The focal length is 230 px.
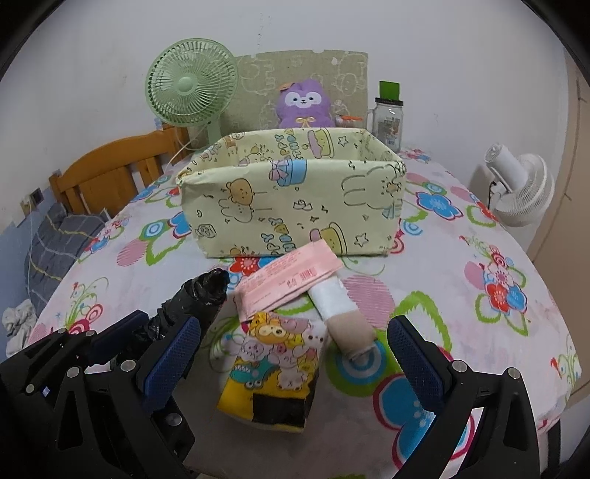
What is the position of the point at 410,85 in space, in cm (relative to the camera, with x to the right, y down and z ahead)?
(34.8, -49.5, 46.7)

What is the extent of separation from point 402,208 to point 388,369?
226 millimetres

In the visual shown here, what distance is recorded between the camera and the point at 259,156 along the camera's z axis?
0.294 meters

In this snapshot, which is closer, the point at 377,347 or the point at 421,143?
the point at 377,347

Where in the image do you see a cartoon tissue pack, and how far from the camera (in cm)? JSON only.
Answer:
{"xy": [277, 364], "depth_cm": 12.2}

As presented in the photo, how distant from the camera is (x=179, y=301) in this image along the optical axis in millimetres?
129

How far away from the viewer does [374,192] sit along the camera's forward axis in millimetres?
169

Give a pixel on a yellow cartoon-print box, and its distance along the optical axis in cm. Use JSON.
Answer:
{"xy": [295, 206], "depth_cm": 18.2}

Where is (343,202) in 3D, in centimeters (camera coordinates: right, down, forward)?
(4.0, -4.0, 17.6)

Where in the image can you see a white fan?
[523, 192]

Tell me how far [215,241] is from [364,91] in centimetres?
60.8

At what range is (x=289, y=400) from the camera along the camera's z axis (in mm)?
105

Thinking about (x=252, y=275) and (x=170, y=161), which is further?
(x=170, y=161)

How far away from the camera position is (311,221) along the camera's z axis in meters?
0.190

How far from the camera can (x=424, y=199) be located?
0.308 m

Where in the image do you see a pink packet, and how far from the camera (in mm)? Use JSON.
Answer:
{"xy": [291, 276], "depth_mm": 177}

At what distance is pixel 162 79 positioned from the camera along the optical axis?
0.319 meters

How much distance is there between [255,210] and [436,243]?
206 millimetres

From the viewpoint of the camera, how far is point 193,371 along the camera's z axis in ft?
0.459

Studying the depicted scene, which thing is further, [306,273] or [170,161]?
[170,161]

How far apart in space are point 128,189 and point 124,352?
2.860 ft
